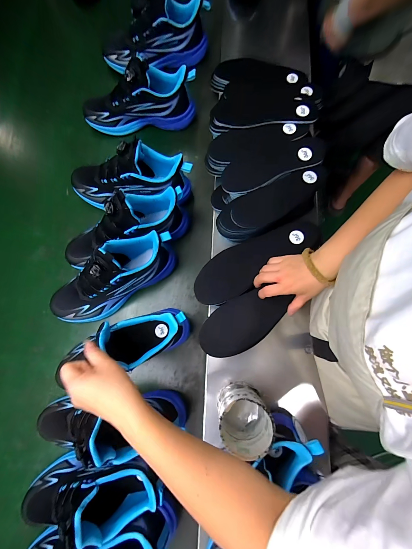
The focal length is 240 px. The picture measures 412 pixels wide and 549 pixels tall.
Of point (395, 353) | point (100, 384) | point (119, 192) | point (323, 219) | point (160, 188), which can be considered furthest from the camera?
point (323, 219)

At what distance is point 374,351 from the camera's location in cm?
20.9

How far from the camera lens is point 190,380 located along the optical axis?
49.1 cm

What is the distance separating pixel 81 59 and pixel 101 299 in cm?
67.8

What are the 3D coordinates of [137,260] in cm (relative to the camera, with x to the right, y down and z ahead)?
(-15.7, -3.1, 54.0)

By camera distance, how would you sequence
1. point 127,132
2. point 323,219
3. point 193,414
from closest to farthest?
point 193,414, point 127,132, point 323,219

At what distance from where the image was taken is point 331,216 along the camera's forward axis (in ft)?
4.229

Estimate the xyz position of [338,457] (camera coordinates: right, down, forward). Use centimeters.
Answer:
(27.8, 38.7, 50.0)

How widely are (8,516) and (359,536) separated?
0.632 m

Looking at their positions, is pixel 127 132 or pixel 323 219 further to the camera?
pixel 323 219

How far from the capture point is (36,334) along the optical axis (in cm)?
52.5

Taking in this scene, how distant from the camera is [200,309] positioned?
0.527 m

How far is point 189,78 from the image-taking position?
543 millimetres

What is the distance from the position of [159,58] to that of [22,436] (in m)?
0.950

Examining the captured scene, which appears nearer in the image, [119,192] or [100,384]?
[100,384]

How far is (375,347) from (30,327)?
0.631 metres

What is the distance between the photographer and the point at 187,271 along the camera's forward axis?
0.552 meters

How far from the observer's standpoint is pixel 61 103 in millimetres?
684

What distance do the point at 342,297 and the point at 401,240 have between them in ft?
0.271

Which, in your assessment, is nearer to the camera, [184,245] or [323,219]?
[184,245]

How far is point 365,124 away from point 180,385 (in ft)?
3.309

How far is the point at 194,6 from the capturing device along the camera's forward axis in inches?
22.88

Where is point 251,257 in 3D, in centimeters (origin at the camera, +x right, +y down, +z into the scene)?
(8.8, -3.2, 47.7)
